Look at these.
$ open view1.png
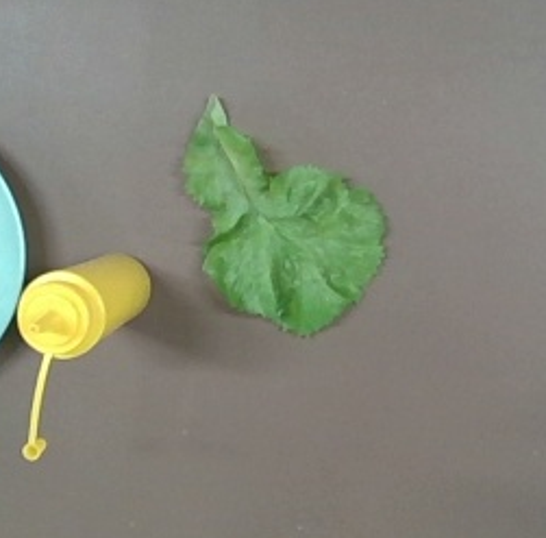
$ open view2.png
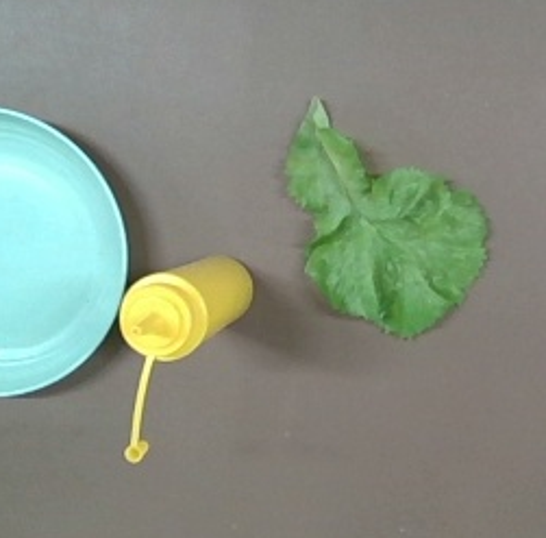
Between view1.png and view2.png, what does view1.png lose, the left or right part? left
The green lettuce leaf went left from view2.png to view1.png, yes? yes
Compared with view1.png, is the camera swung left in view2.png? yes
